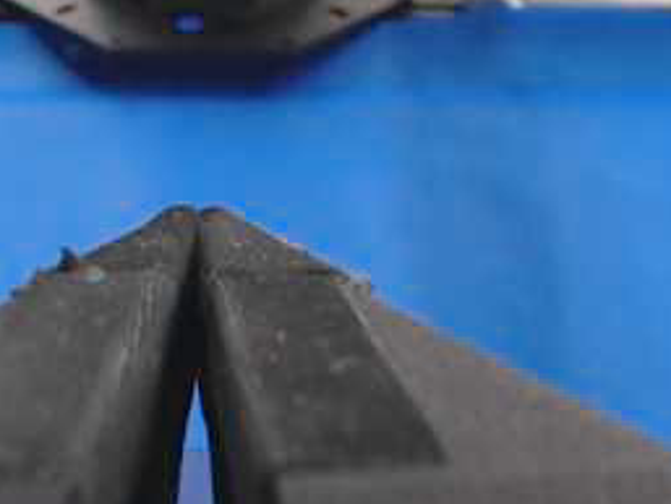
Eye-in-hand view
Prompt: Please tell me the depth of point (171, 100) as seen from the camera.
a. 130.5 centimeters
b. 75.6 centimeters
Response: b. 75.6 centimeters

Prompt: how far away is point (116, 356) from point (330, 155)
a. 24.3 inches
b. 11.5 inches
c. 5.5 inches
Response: a. 24.3 inches

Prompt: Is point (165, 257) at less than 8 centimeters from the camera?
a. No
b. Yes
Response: a. No

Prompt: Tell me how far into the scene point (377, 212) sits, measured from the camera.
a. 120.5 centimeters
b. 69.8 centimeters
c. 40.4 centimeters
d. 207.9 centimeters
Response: b. 69.8 centimeters

